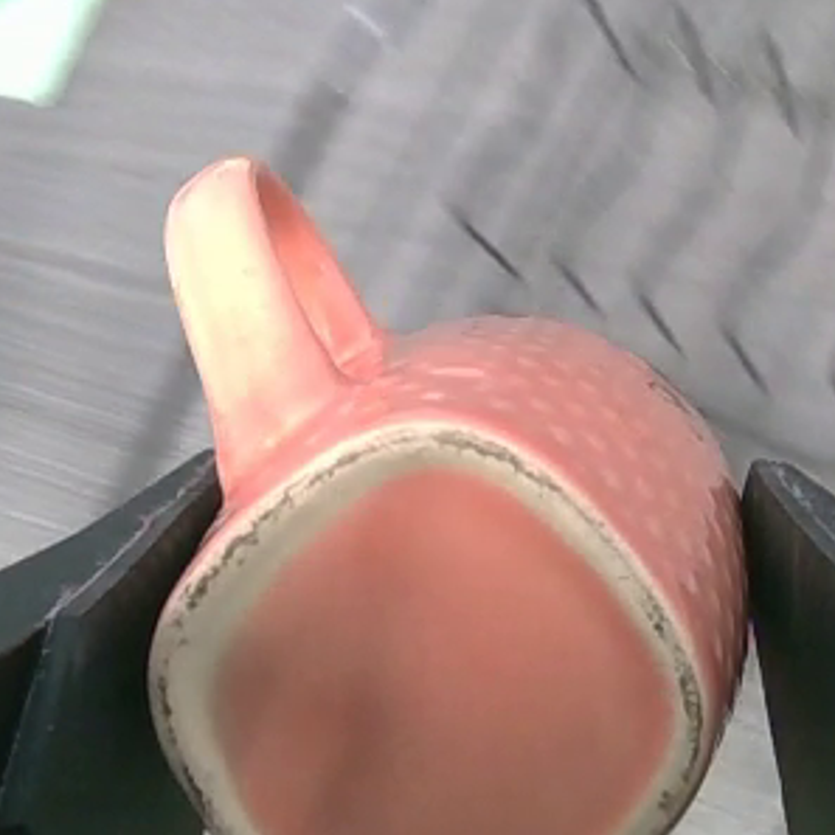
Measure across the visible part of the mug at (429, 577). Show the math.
Actual span ≈ 5.7 cm
Opposite edges: (190, 568), (744, 589)
Apparent span = sqrt((744 - 190)^2 + (589 - 568)^2) = 554 px
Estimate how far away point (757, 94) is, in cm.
39.3
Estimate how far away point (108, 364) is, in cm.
46.0
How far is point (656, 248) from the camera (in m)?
0.390
